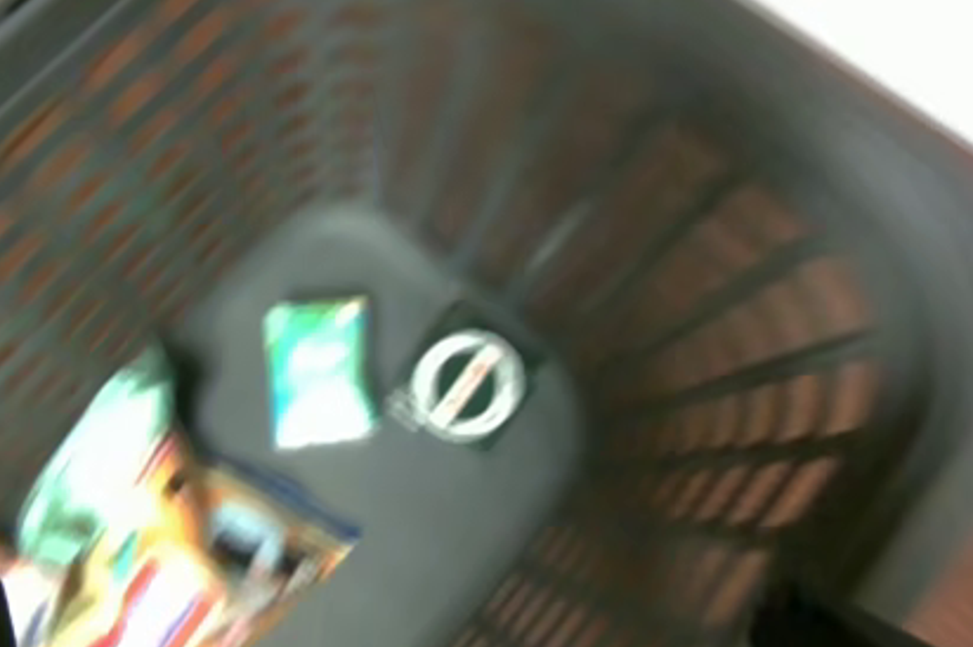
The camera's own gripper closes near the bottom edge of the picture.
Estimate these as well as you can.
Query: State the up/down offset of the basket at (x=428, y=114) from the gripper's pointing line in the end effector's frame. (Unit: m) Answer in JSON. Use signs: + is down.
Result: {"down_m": -0.013}
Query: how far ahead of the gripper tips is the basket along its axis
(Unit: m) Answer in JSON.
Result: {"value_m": 0.300}
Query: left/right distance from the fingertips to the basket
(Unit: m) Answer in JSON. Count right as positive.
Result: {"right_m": 0.023}
